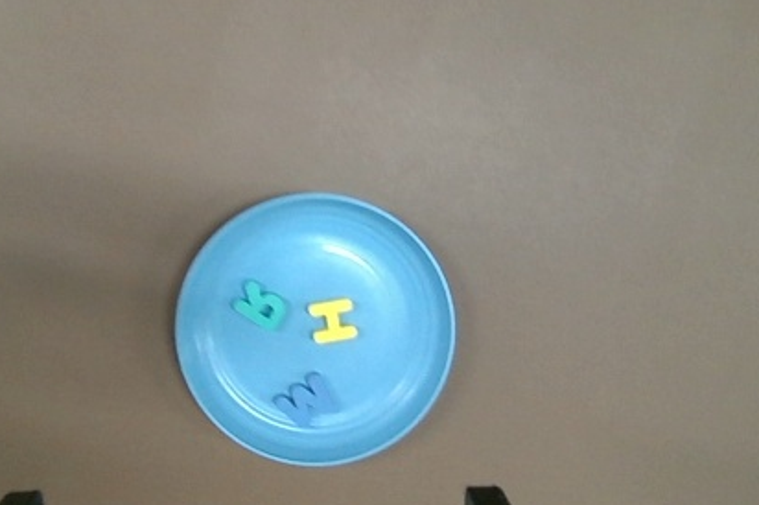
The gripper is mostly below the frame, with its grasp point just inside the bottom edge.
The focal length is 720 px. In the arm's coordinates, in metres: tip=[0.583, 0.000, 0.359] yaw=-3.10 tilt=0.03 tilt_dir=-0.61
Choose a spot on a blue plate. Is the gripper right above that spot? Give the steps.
Blue plate: at (314, 305)
Where the gripper would land: (295, 272)
Gap right in the picture ≈ 0.013 m
Gap up in the picture ≈ -0.024 m
Picture right, in the arm's axes = (cos(yaw), sin(yaw)) = (cos(-3.10), sin(-3.10)) = (-0.999, -0.042)
Picture up, in the arm's axes = (-sin(yaw), cos(yaw)) = (0.042, -0.999)
Move = gap right × picture right + gap up × picture up = 0.013 × (-0.999, -0.042) + (-0.024) × (0.042, -0.999) = (-0.014, 0.023) m
Goal = tip + move = (0.583, 0.000) + (-0.014, 0.023) = (0.569, 0.023) m
Distance to move = √((-0.014)² + 0.023²) = 0.027 m
Lined up (within 0.02 m)? 0.027 ≥ 0.02, so no
